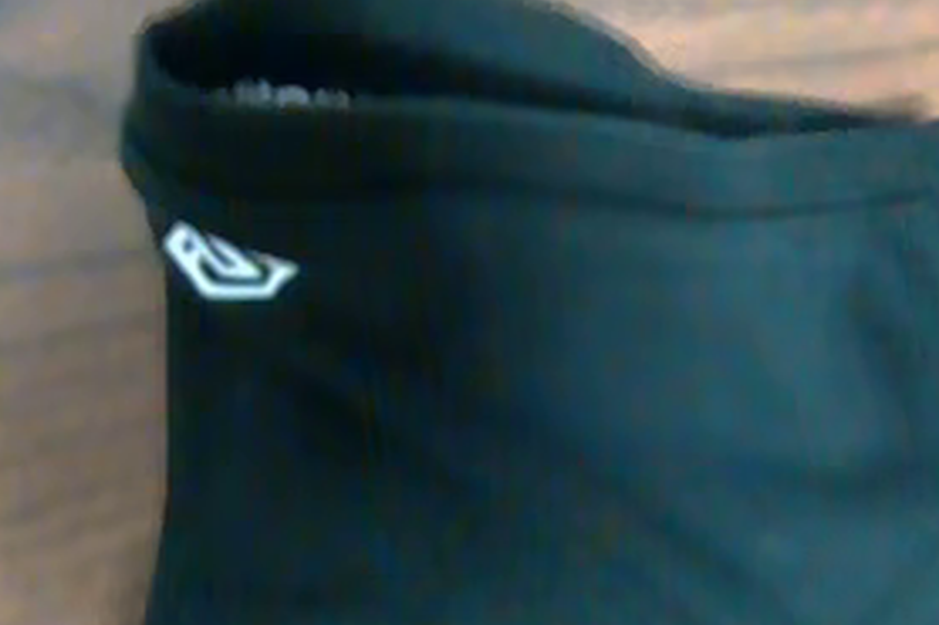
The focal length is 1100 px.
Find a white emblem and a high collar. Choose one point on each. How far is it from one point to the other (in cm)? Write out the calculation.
White emblem: at (227, 271), depth ≈ 17.8 cm
High collar: at (508, 106), depth ≈ 18.9 cm
Difference across the image ≈ 5.4 cm
Depth difference = 18.9 - 17.8 = 1.1 cm
Distance = √(difference across the image² + depth difference²) = √(5.4² + 1.1²) = 5.5 cm
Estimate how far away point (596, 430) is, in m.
0.183
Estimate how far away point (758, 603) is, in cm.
18.5
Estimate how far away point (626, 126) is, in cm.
19.3
